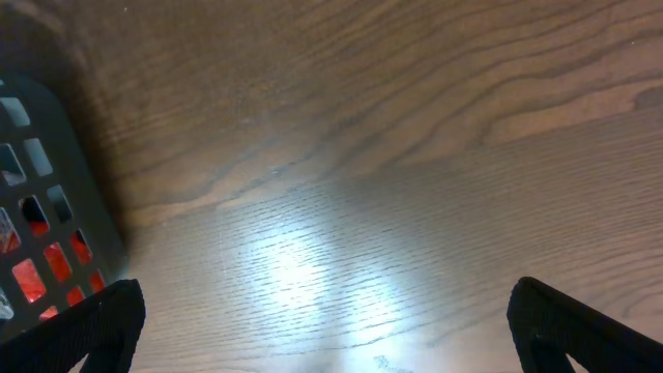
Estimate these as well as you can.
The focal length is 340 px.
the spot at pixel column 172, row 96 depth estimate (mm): 265
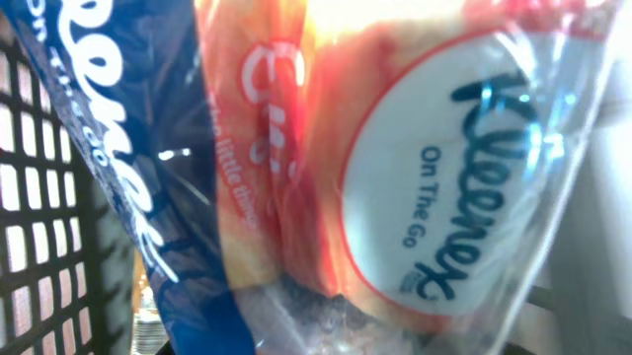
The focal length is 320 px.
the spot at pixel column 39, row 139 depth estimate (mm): 226
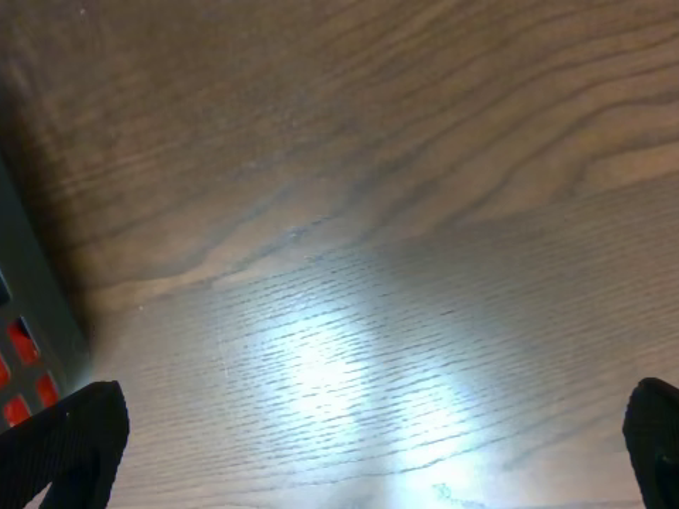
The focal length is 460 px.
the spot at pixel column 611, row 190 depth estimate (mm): 240
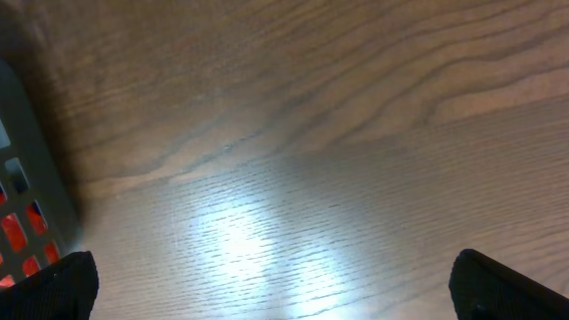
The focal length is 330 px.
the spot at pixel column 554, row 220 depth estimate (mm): 273
